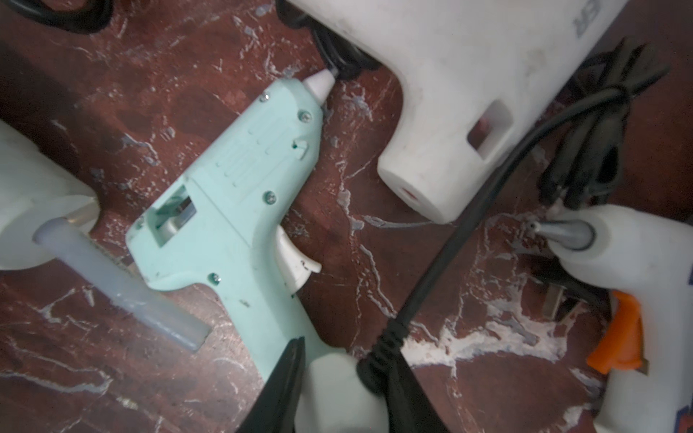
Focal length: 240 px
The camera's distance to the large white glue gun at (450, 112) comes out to 8 cm.
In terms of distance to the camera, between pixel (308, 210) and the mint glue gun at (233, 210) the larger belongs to pixel (308, 210).
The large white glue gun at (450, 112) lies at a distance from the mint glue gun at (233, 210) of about 9 cm.
